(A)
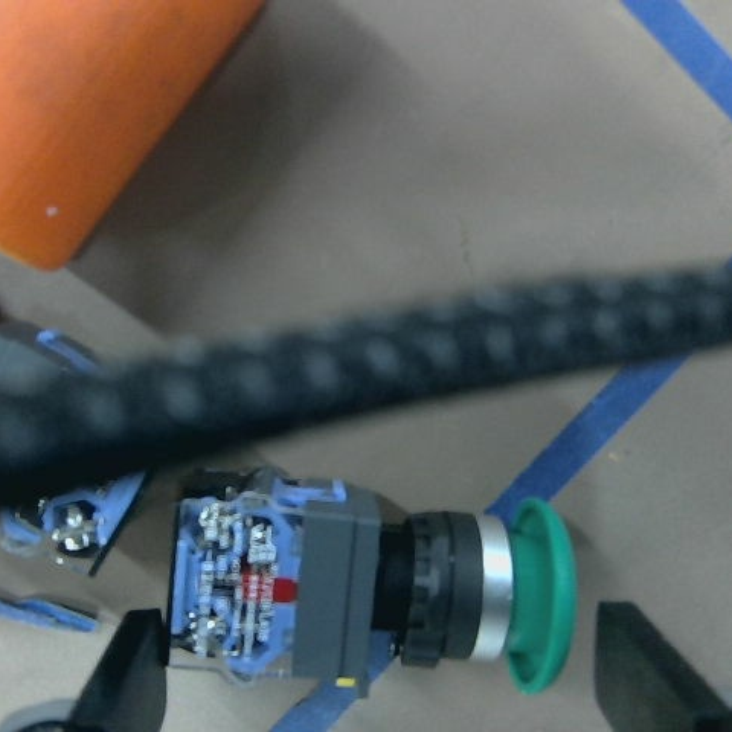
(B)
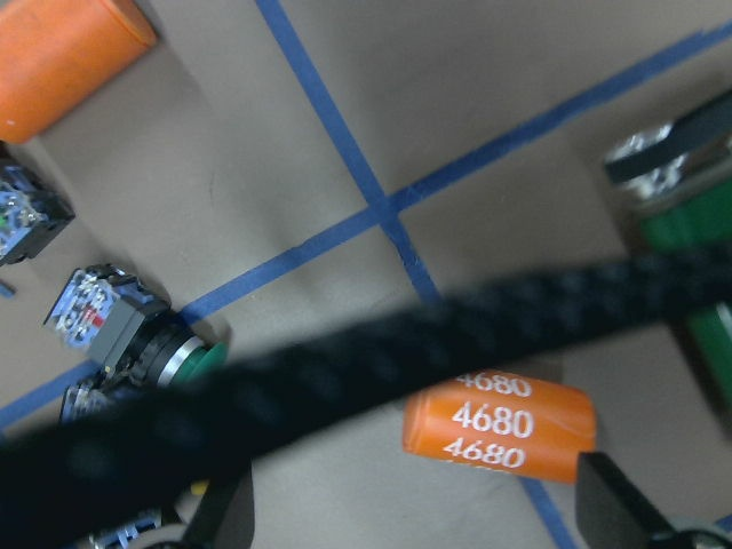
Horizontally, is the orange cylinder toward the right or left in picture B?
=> right
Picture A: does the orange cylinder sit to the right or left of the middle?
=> left
